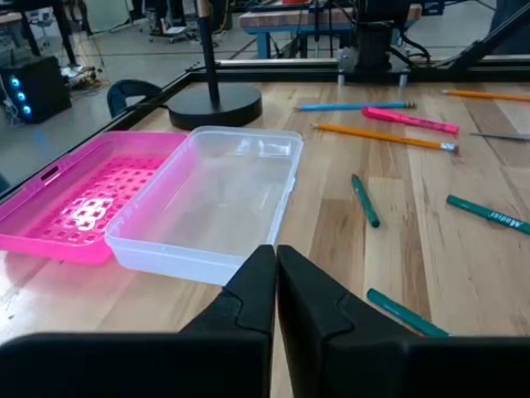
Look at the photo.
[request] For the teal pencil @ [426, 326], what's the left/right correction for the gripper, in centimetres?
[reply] 10.3cm right
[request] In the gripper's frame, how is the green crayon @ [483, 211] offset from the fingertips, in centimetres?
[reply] 19.6cm right / 5.9cm down / 19.3cm forward
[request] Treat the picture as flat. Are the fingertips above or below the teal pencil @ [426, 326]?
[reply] Above
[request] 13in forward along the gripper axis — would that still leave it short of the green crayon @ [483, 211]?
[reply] No
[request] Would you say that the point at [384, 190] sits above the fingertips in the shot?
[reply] Yes
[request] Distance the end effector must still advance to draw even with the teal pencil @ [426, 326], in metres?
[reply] 0.088m
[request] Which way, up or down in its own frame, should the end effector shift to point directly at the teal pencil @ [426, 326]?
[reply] Down
